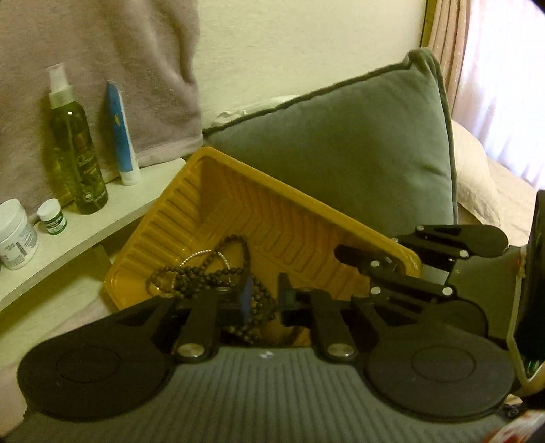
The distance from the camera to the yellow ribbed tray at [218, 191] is 30.2cm.
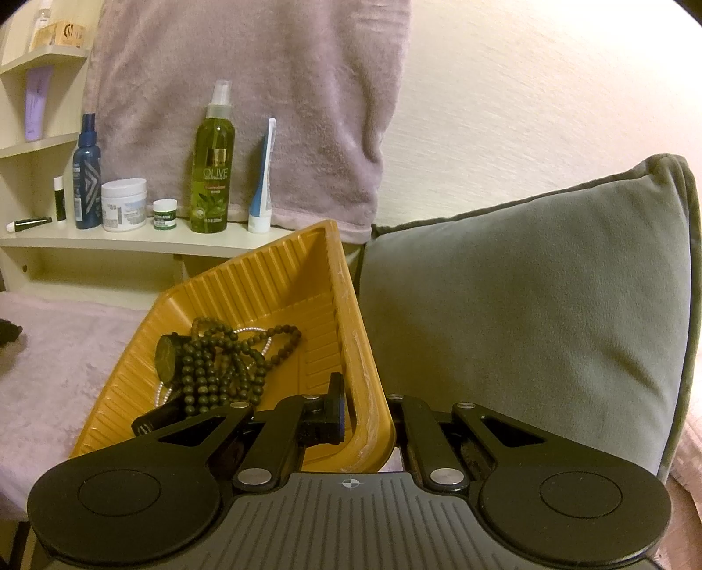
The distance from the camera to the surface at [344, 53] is 29.7cm.
